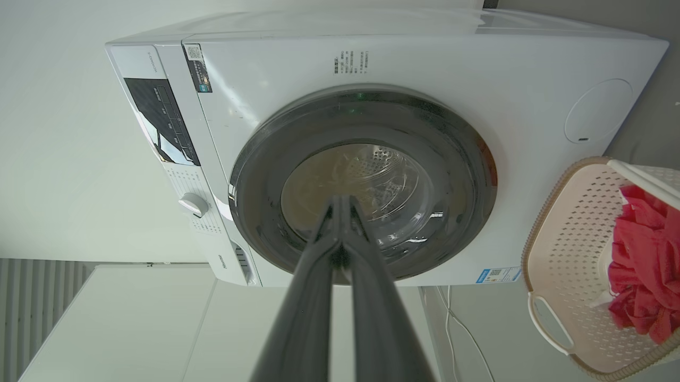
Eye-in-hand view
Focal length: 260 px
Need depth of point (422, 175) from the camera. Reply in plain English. It's roughly 0.508 meters from the lens.
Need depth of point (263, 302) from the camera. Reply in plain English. It's roughly 1.403 meters from the lens.
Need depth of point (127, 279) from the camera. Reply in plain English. It's roughly 1.557 meters from the lens.
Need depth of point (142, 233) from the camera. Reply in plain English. It's roughly 1.483 meters from the lens.
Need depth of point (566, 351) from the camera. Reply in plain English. It's roughly 0.405 meters from the lens.
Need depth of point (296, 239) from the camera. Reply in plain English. It's roughly 0.584 meters from the lens.
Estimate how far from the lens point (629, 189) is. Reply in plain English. 0.398 meters or so.
